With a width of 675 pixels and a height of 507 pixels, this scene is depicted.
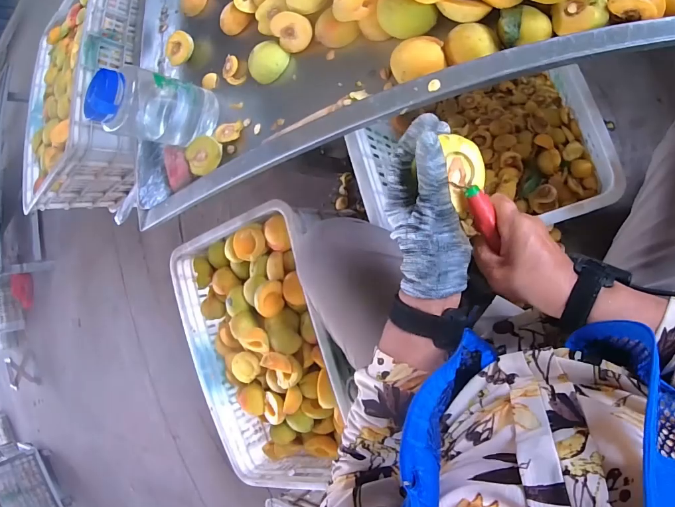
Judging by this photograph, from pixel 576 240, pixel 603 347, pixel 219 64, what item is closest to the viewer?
pixel 603 347

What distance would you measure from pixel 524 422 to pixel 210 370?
729 millimetres

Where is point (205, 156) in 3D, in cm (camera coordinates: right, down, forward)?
(-19.4, -13.5, 55.0)

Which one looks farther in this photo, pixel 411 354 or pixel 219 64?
pixel 219 64

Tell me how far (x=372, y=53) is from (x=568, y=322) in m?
0.367

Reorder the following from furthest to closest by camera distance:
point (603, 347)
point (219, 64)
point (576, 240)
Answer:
point (576, 240)
point (219, 64)
point (603, 347)

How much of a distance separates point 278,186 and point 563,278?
783 millimetres

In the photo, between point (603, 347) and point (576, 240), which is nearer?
point (603, 347)

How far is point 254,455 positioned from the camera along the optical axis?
834 mm

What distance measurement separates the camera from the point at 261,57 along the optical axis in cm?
50.0

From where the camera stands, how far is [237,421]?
0.837 metres

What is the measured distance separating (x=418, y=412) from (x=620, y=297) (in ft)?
0.575

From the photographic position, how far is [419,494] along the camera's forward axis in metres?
0.180

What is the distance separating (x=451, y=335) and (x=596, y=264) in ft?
0.443

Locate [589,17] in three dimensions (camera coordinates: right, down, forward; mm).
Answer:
(226, -236, 289)

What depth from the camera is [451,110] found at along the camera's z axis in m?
0.738

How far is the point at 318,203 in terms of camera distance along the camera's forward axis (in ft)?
3.078

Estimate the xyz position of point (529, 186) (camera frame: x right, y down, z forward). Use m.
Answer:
(0.281, -0.103, 0.551)

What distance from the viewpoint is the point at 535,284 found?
286mm

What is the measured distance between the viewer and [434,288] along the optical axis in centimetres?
30.8

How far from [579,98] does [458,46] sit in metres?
0.214

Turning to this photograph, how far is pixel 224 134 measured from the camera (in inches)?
21.52
